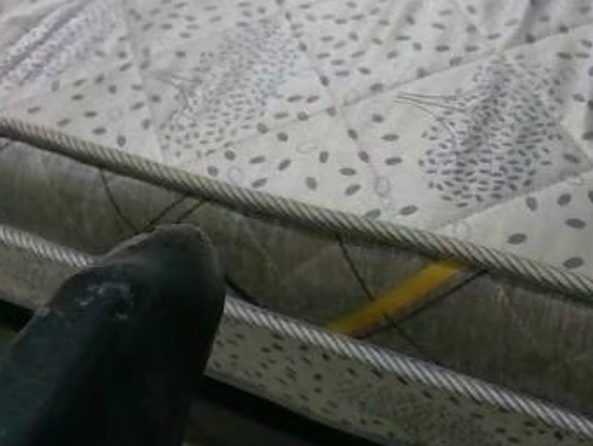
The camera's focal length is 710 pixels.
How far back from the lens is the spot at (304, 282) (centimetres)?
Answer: Estimated at 35.7 cm.
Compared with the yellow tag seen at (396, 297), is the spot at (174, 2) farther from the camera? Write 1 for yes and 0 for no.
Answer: 1
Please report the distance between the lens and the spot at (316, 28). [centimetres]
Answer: Roughly 43.8 cm.
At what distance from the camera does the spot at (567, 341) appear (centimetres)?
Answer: Close to 29.4 cm.
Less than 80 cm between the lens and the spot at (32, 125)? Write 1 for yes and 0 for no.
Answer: 1
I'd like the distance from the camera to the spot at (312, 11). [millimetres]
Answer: About 449 mm from the camera.
